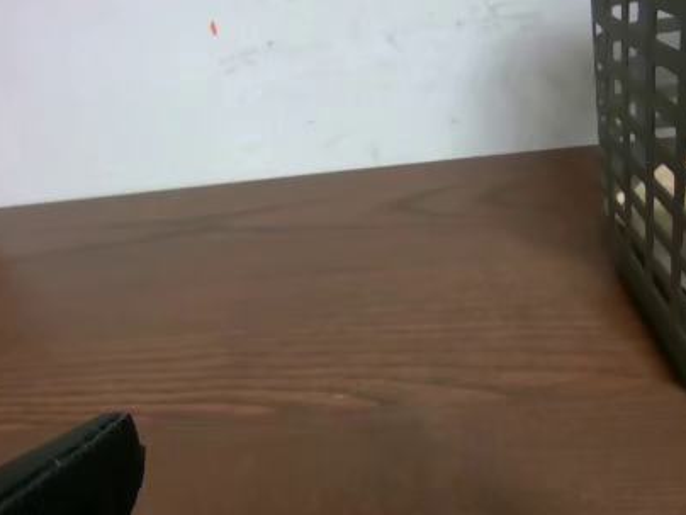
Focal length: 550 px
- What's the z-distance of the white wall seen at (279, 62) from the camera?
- 23.2 in
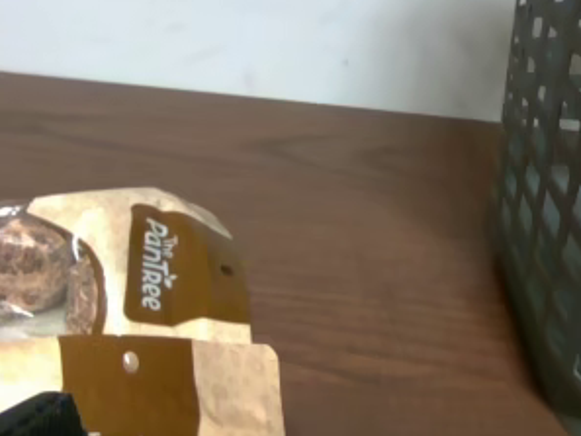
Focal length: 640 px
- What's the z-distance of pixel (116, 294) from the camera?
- 13.0 in
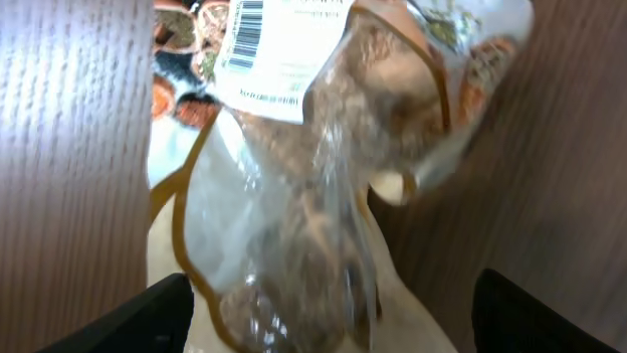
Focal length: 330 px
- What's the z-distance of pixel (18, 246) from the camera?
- 5.3 in
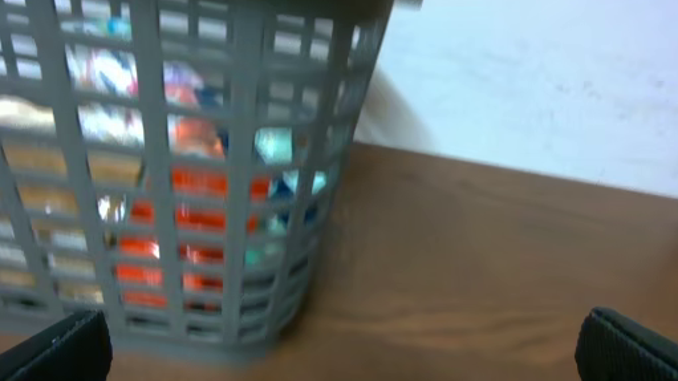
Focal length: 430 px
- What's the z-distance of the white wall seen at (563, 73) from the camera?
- 22.4 in
